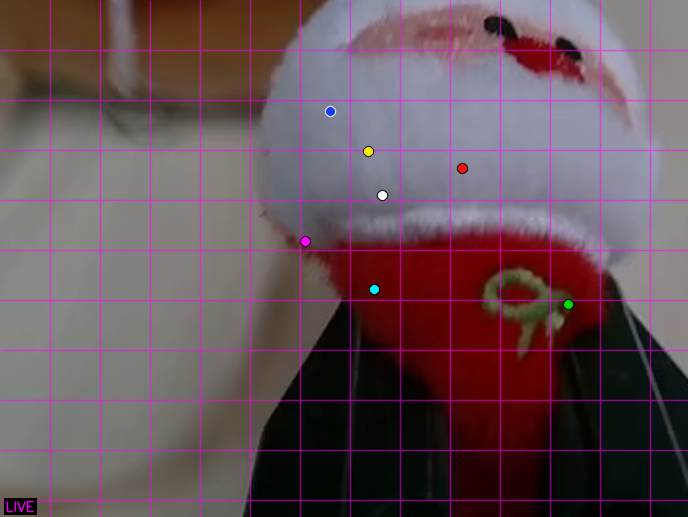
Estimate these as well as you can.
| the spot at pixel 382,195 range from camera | 7 centimetres. |
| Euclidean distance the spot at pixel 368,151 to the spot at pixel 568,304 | 2 centimetres. |
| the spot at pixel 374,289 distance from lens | 7 centimetres. |
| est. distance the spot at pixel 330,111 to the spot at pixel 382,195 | 1 centimetre. |
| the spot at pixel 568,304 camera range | 7 centimetres. |
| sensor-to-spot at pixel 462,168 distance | 7 centimetres. |
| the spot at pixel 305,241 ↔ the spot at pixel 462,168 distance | 2 centimetres. |
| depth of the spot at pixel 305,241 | 8 centimetres. |
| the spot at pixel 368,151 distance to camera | 7 centimetres. |
